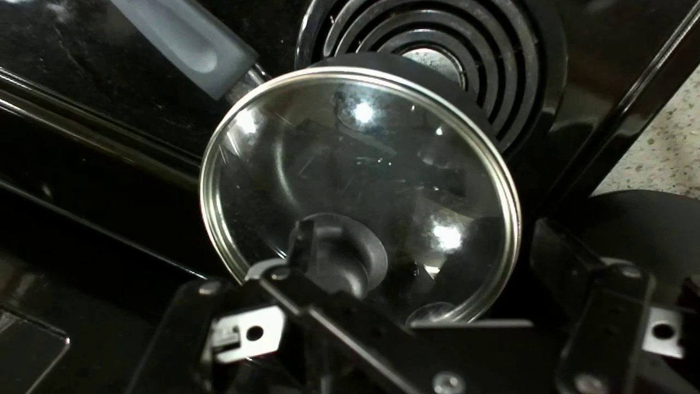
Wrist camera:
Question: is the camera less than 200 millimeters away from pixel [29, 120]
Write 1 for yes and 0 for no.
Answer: 0

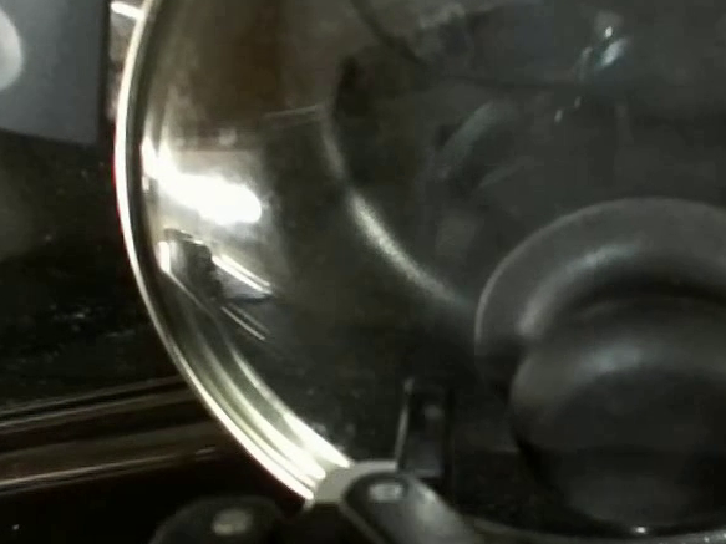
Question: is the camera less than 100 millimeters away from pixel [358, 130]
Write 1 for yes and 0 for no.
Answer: 0

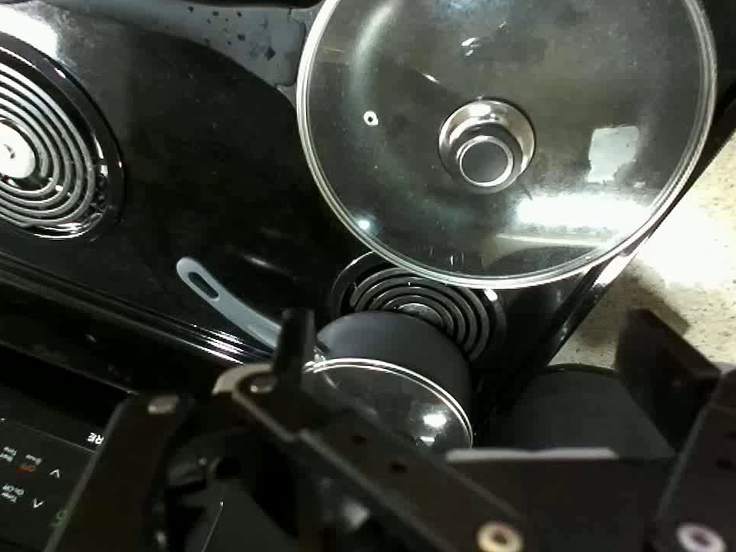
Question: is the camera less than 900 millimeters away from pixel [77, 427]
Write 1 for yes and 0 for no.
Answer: 1

